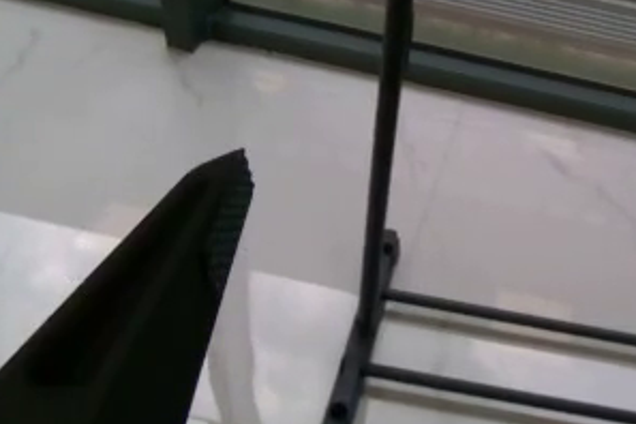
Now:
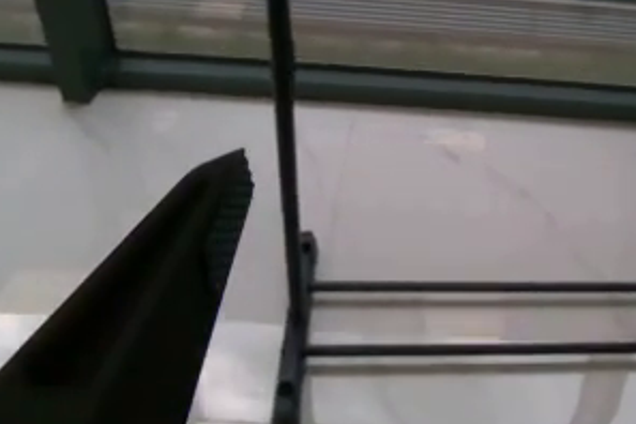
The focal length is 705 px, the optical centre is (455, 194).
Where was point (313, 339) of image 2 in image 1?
[377, 357]
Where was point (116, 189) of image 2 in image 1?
[202, 149]
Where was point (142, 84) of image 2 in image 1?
[250, 41]
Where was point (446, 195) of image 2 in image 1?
[550, 215]
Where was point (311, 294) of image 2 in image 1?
[384, 303]
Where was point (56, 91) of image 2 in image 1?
[161, 34]
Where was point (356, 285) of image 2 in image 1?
[434, 302]
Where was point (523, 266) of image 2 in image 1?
[626, 312]
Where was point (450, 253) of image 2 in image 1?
[545, 282]
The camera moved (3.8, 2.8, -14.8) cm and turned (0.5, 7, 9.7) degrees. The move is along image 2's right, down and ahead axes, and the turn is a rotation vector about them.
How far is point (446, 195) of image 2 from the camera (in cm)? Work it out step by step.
In image 1: (550, 215)
Lens distortion: small
With the camera's turn undone = (550, 215) rotated by (-0.5, -7, -9.7) degrees = (466, 212)
Parallax in x = 466 − 446 = 20 px
Pixels from centre = 466 − 455 = 11 px
Depth = (focal length × move right − pixels from centre × move ahead) / parallax = (705 × 3.8 − 11 × (-14.8)) / 20 = (2679 − (-162.8)) / 20 = 2841.8 / 20 = 142.1 cm
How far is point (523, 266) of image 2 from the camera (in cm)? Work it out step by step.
In image 1: (626, 312)
Lens distortion: small
With the camera's turn undone = (626, 312) rotated by (-0.5, -7, -9.7) degrees = (555, 293)
Parallax in x = 555 − 523 = 32 px
Pixels from centre = 555 − 455 = 100 px
Depth = (focal length × move right − pixels from centre × move ahead) / parallax = (705 × 3.8 − 100 × (-14.8)) / 32 = (2679 − (-1480)) / 32 = 4159 / 32 = 130.0 cm
